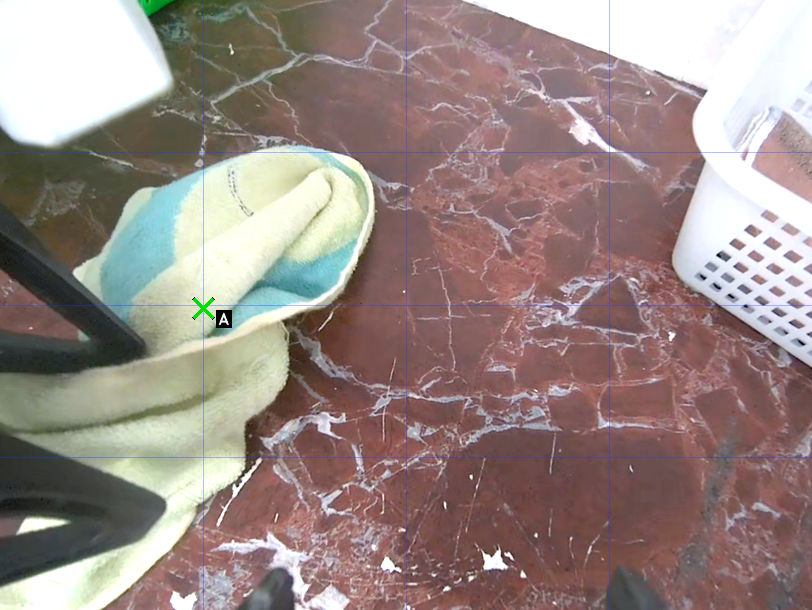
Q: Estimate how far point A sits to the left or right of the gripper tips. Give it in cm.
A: Left by 10.1 cm.
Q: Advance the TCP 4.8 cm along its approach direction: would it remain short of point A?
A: Yep.
